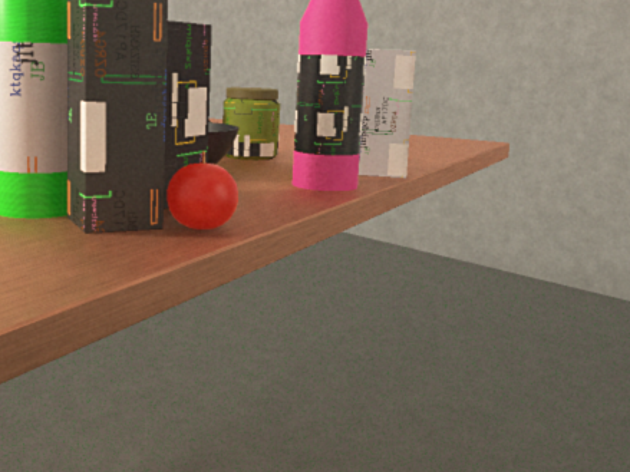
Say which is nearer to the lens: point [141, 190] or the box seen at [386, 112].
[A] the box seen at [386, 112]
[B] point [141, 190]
[B]
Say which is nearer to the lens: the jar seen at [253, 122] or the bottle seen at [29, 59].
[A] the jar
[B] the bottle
[B]
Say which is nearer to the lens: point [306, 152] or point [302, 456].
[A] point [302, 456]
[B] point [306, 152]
[B]
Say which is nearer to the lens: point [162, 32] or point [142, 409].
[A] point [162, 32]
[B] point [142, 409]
[A]
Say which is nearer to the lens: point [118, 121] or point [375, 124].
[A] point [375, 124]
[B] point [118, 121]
[B]
